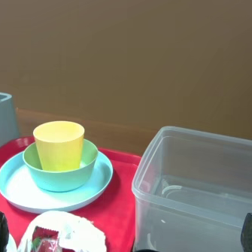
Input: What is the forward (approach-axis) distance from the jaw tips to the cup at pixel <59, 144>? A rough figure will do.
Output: 24 cm
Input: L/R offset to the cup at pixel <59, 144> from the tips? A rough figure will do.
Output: Left by 10 cm
